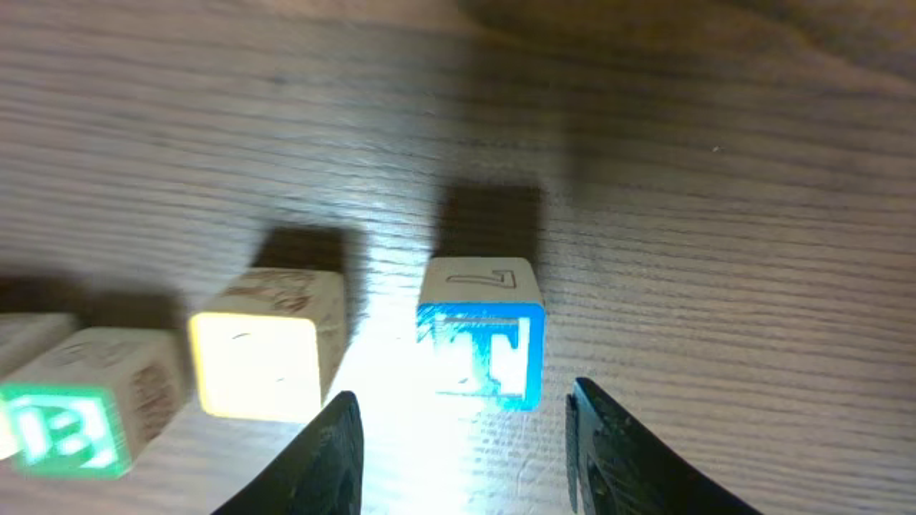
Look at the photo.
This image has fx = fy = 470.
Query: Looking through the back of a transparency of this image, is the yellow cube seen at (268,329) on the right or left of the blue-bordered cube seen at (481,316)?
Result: right
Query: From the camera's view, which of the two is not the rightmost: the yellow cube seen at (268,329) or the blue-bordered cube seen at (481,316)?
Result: the yellow cube
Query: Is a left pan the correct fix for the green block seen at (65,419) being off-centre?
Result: yes
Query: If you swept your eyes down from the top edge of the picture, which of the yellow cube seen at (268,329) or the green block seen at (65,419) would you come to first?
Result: the yellow cube
